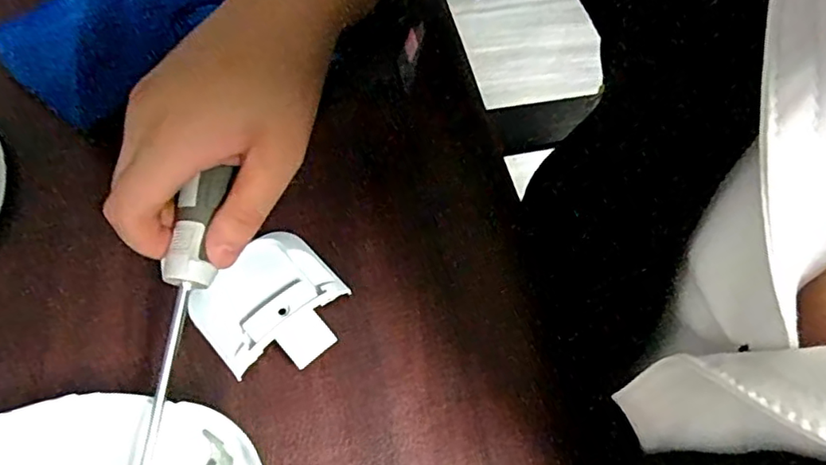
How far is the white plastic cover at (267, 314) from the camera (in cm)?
32.3
